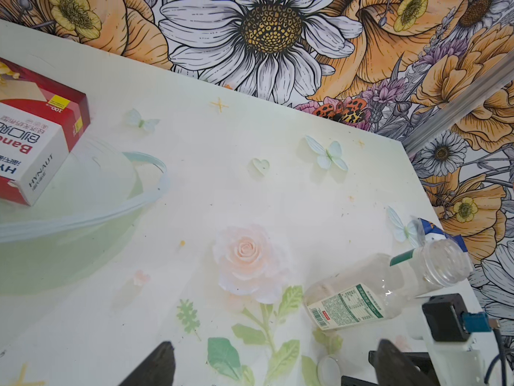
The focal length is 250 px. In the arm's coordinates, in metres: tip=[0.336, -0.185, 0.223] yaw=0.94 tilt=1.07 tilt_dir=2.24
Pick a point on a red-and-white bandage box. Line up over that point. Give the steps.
Red-and-white bandage box: at (3, 127)
Spot straight below the gripper: (186, 366)
Error right in the picture: about -0.215 m
Error up in the picture: about 0.189 m
Picture right, in the arm's axes = (cos(yaw), sin(yaw)) = (cos(0.94), sin(0.94)) = (0.590, 0.808)
Picture up, in the arm's axes = (-sin(yaw), cos(yaw)) = (-0.808, 0.590)
Move = error right * picture right + error up * picture up = -0.215 * (0.590, 0.808) + 0.189 * (-0.808, 0.590) = (-0.280, -0.062) m
Goal = tip + move = (0.336, -0.185) + (-0.280, -0.062) = (0.056, -0.247) m
Distance to move = sqrt((-0.280)^2 + (-0.062)^2) = 0.287 m
Lined up before moving (within 0.02 m)? 0.287 >= 0.02, so no
